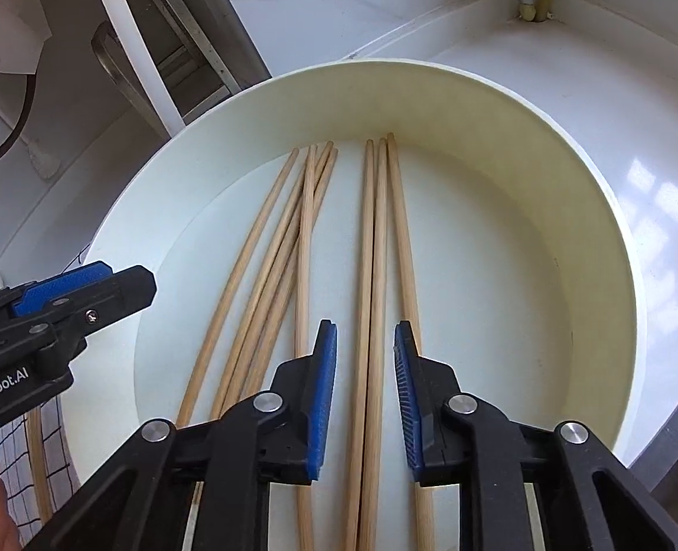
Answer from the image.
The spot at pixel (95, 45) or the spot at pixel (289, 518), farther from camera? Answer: The spot at pixel (95, 45)
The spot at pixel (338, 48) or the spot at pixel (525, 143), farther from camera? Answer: The spot at pixel (338, 48)
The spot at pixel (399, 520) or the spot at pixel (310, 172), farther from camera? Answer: The spot at pixel (310, 172)
